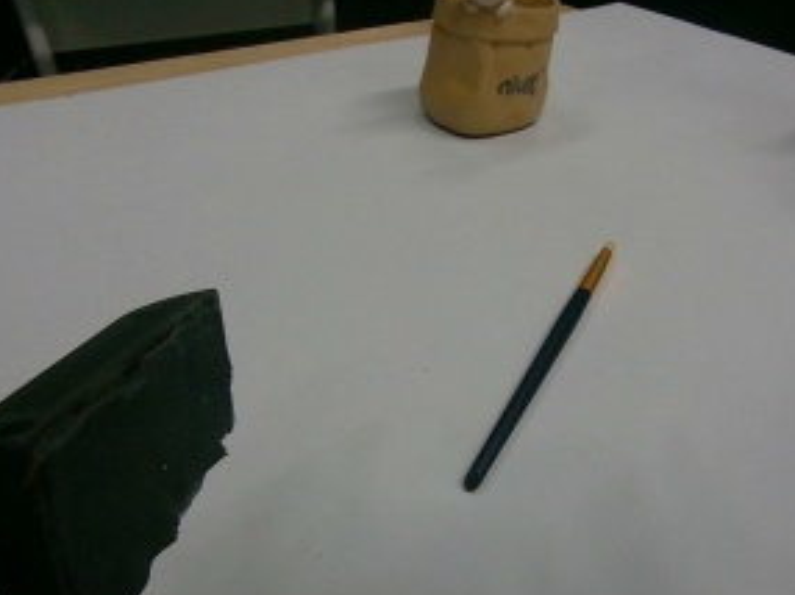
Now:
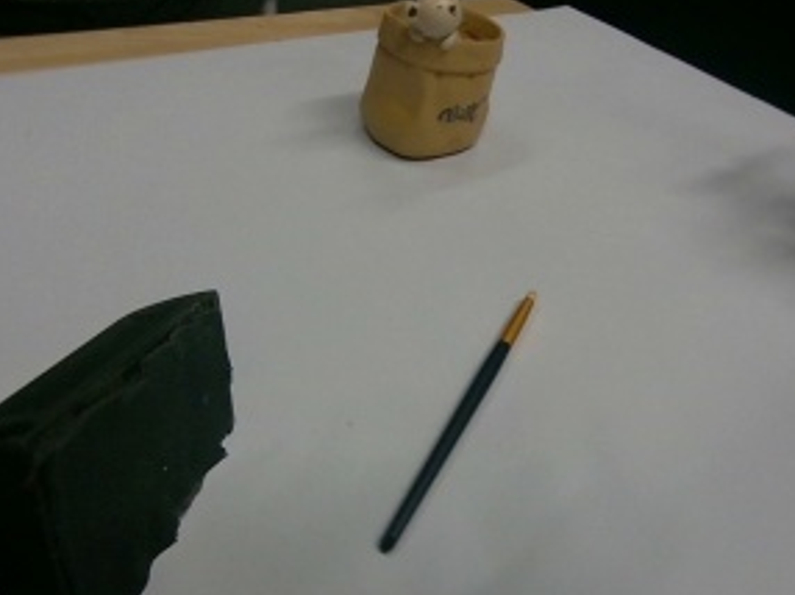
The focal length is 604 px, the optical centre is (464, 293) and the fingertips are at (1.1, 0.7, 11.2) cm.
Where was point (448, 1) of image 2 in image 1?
out of view
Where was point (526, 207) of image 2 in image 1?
[595, 173]
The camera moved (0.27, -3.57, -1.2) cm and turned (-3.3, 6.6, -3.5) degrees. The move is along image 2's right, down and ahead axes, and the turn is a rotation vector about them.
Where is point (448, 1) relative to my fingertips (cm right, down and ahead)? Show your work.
Match in image 1: out of view, so can't triangulate
Depth ≈ 32.3 cm
Right of the camera = (x - centre x) * depth / focal length = (448 - 464) * 32.3 / 604 = -0.9 cm
Down from the camera = (y - centre y) * depth / focal length = (1 - 293) * 32.3 / 604 = -15.6 cm
From the fingertips = (right, down, depth) - fingertips = (-0.9, -15.6, 32.3) - (1.1, 0.7, 11.2) = (-2.0, -16.3, 21.1) cm
Would closing now pinch that exact spot? no
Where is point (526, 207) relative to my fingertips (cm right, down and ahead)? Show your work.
Match in image 1: (595, 173)
Lens distortion: small
Corrected for the turn = (595, 173) rotated by (3.3, -6.6, 3.5) degrees = (533, 145)
Parallax in y = 145 - 207 = -62 px
Pixels from centre = 145 - 293 = -148 px
Depth = (focal length * move down - pixels from centre * move ahead) / parallax = (604 * (-3.57) - (-148) * (-1.2)) / (-62) = (-2156.28 - 177.6) / (-62) = -2333.88 / (-62) = 37.6 cm
Right of the camera = (x - centre x) * depth / focal length = (526 - 464) * 37.6 / 604 = 3.9 cm
Down from the camera = (y - centre y) * depth / focal length = (207 - 293) * 37.6 / 604 = -5.4 cm
From the fingertips = (right, down, depth) - fingertips = (3.9, -5.4, 37.6) - (1.1, 0.7, 11.2) = (2.8, -6.1, 26.4) cm
Would closing now pinch that exact spot? no
